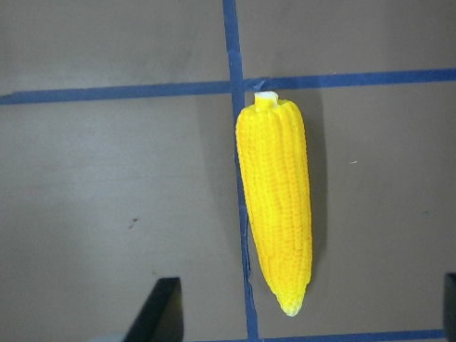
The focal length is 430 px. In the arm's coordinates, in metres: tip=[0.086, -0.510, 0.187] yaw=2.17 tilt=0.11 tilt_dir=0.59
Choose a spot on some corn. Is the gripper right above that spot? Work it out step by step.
Corn: at (277, 204)
Spot straight below the gripper: (295, 168)
Offset right in the image: about -0.013 m
Offset up in the image: about -0.025 m
Image right, in the arm's axes = (cos(yaw), sin(yaw)) = (cos(2.17), sin(2.17)) = (-0.564, 0.826)
Image up, in the arm's axes = (-sin(yaw), cos(yaw)) = (-0.826, -0.564)
Move = offset right * image right + offset up * image up = -0.013 * (-0.564, 0.826) + (-0.025) * (-0.826, -0.564) = (0.028, 0.003) m
Target = tip + move = (0.086, -0.510) + (0.028, 0.003) = (0.114, -0.507) m
Distance to move = sqrt(0.028^2 + 0.003^2) = 0.028 m
Lined up (within 0.02 m)? 0.028 >= 0.02, so no
